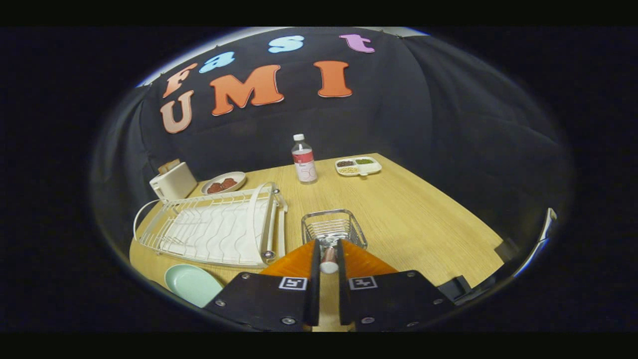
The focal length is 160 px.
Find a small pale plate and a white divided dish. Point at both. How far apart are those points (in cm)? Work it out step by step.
Small pale plate: pixel (224, 182), depth ≈ 58.4 cm
White divided dish: pixel (358, 166), depth ≈ 57.7 cm
Difference across the image ≈ 53.6 cm
Depth difference = 58.4 - 57.7 = 0.7 cm
Straight-line distance = √(difference across the image² + depth difference²) = √(53.6² + 0.7²) = 53.6 cm
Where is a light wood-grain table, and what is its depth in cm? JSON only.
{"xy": [408, 219], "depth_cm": 32.1}
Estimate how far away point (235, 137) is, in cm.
64.7
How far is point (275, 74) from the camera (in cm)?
51.3
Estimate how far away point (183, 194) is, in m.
0.50
